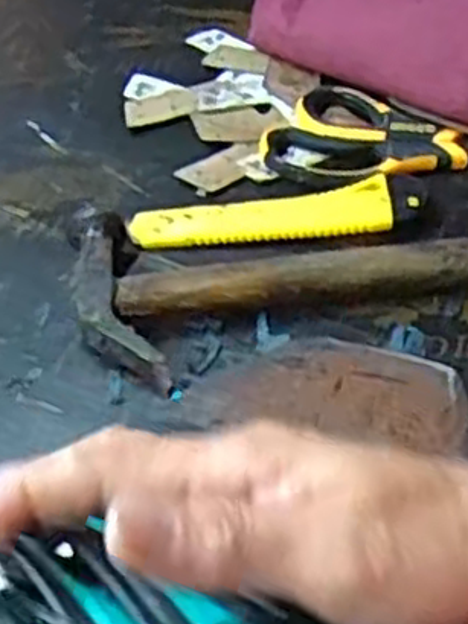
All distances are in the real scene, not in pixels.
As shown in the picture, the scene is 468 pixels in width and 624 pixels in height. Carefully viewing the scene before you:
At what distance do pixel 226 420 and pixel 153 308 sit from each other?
70mm

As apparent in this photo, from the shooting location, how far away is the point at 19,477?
0.269m

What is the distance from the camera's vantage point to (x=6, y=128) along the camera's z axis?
1.911 ft

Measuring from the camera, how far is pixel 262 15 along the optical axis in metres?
0.617

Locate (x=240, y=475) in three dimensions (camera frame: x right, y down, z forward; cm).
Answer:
(0.2, 4.2, 26.6)

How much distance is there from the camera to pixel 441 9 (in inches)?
20.58

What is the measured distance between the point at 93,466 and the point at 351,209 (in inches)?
10.17

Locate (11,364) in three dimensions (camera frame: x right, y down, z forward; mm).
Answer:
(-98, 23, 452)

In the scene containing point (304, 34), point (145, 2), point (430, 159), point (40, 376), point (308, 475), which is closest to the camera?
point (308, 475)

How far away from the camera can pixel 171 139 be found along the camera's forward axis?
56.0 cm

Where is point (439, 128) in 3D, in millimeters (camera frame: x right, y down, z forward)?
(111, -99, 534)

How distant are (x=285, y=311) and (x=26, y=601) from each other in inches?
8.47

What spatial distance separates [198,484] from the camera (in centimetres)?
26.3

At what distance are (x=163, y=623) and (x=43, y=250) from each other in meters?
0.281

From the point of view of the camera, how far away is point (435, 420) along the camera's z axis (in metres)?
0.389

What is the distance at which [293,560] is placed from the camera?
0.804ft

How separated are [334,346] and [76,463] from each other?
6.82 inches

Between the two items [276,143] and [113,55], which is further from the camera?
[113,55]

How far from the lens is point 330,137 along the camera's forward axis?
0.540m

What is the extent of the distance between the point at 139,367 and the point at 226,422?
0.180 feet

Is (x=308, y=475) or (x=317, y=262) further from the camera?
(x=317, y=262)

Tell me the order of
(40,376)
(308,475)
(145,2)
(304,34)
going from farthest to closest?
1. (145,2)
2. (304,34)
3. (40,376)
4. (308,475)

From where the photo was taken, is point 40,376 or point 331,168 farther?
point 331,168
